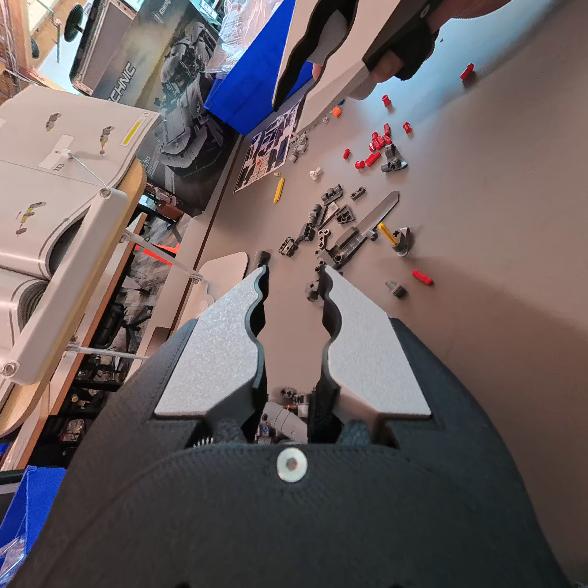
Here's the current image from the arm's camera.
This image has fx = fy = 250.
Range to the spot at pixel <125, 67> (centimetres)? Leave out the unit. 47.5
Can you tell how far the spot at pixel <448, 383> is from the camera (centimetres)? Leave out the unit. 6.9
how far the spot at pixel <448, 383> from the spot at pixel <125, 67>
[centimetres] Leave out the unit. 71.7
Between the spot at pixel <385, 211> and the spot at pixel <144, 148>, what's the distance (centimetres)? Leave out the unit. 54.3
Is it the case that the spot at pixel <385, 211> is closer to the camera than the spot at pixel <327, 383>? nope
